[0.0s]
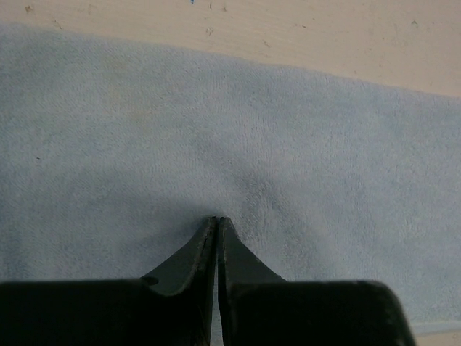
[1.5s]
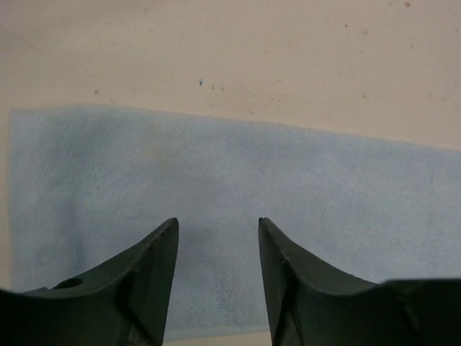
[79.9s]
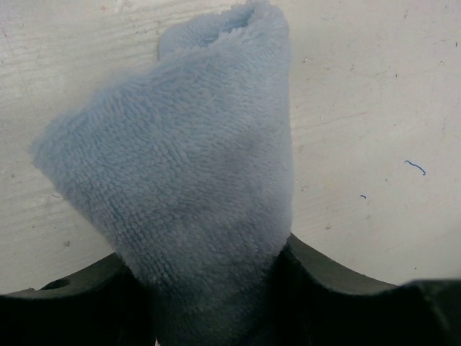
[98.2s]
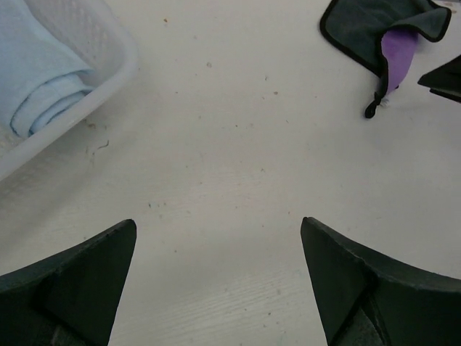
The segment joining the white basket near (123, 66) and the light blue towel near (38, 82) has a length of 8 cm.
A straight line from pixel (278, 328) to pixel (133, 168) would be 27 cm long.
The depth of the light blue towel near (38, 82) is 26 cm.
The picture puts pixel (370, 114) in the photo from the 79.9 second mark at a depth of 17 cm.
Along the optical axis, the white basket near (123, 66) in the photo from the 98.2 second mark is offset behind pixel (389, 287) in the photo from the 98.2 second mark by 20 cm.
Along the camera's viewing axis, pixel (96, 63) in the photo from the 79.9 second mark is 12 cm out.
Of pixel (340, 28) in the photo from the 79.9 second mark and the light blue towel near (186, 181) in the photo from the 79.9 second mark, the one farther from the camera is pixel (340, 28) in the photo from the 79.9 second mark.
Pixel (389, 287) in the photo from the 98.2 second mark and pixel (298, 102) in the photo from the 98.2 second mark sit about 40 cm from each other.
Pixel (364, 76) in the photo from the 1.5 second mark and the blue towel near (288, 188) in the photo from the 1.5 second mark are 14 cm apart.
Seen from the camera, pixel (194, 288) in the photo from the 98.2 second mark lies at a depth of 34 cm.
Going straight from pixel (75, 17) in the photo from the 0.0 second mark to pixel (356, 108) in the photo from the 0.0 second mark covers 16 cm.
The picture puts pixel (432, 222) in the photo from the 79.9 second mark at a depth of 21 cm.
